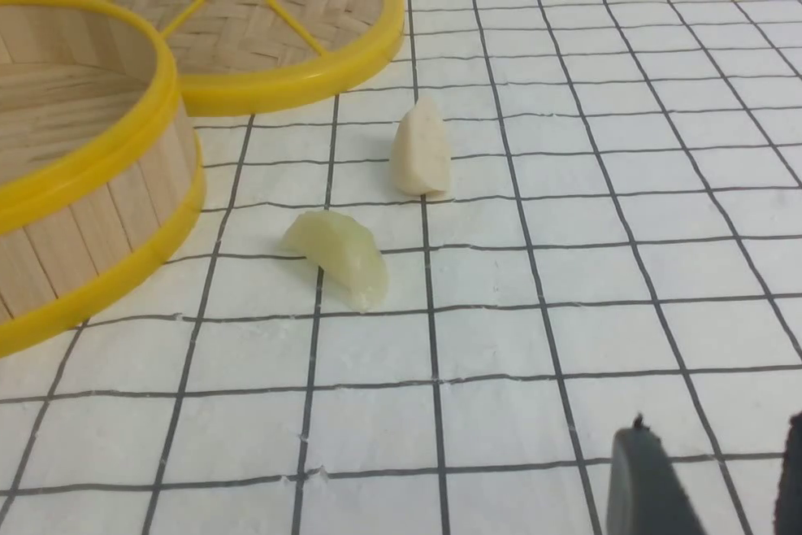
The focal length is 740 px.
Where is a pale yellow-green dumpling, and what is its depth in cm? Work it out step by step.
Position in the image: (326, 234)
Endpoints: (300, 215), (386, 291)
Span in pixels = √((386 - 300)² + (291 - 215)²) = 115 px
Real span ≈ 5.1 cm
Distance from the camera = focal length × real span / span in pixels = 740 × 5.1 / 115 = 32.8 cm
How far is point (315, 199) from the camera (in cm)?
37.6
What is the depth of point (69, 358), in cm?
29.6
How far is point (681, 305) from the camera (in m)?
0.314
